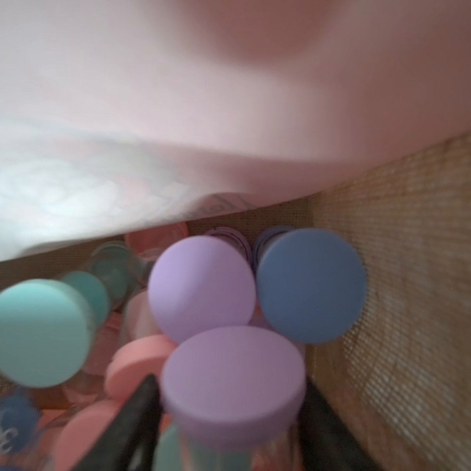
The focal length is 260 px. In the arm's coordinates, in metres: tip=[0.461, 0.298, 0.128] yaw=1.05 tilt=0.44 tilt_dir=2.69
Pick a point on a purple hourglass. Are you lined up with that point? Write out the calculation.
Purple hourglass: pixel (232, 375)
Spot straight below the gripper: (234, 386)
Gap right in the image ≈ 0.000 m
Gap up in the image ≈ 0.012 m
Image right, in the arm's axes = (cos(yaw), sin(yaw)) = (cos(1.05), sin(1.05)) = (0.498, 0.867)
Image up, in the arm's axes = (-sin(yaw), cos(yaw)) = (-0.867, 0.498)
Move = gap right · image right + gap up · image up = 0.000 · (0.498, 0.867) + 0.012 · (-0.867, 0.498) = (-0.010, 0.006) m
New position = tip + move = (0.461, 0.298) + (-0.010, 0.006) = (0.451, 0.304) m
Length of the move = √((-0.010)² + 0.006²) = 0.012 m
Lined up (within 0.02 m)? 0.012 < 0.02, so yes
